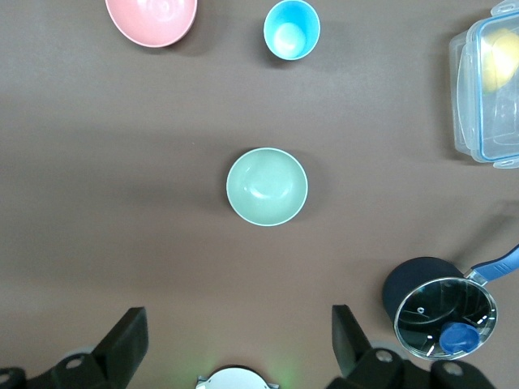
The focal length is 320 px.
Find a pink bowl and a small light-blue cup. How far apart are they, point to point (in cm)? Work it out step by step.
Pink bowl: at (152, 23), depth ~ 50.0 cm
Small light-blue cup: at (293, 24), depth ~ 49.7 cm
Offset across the image ~ 22.6 cm
Depth offset = 50.0 - 49.7 = 0.3 cm
Straight-line distance = sqrt(offset across the image**2 + depth offset**2) = sqrt(22.6**2 + 0.3**2) = 22.6 cm
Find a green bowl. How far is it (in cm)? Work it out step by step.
Location: (268, 182)
Opposite edges: (226, 186), (307, 186)
Apparent size = 307 - 226 = 81 px
Actual size ~ 14.2 cm
Depth = focal length * actual size / apparent size = 320 * 14.2 / 81 = 56.1 cm
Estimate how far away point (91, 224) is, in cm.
61.9
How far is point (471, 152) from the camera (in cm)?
49.6
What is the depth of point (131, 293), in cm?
66.1
